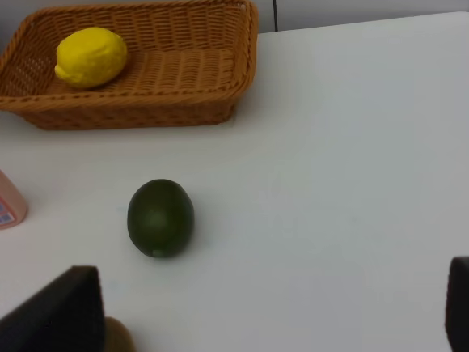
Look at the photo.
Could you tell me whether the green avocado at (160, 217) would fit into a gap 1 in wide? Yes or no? no
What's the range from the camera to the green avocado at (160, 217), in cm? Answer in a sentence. Seen from the camera, the green avocado at (160, 217) lies at a depth of 40.9 cm.
